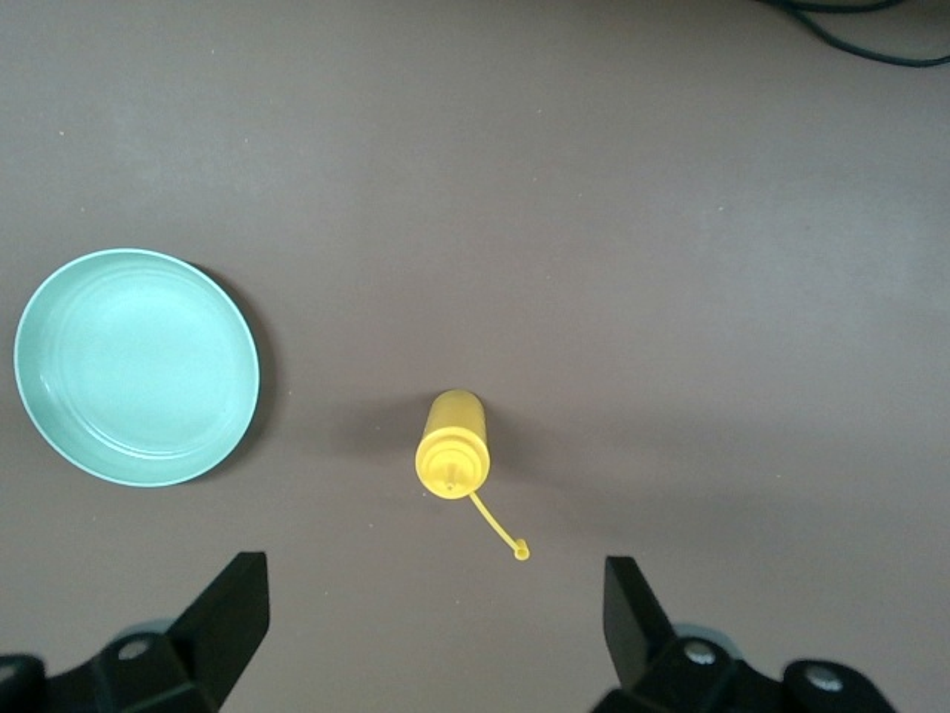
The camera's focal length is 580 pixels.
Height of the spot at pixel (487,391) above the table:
0.0 centimetres
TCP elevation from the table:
33.7 centimetres
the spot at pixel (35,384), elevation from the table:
2.0 centimetres
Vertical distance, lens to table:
49.0 centimetres
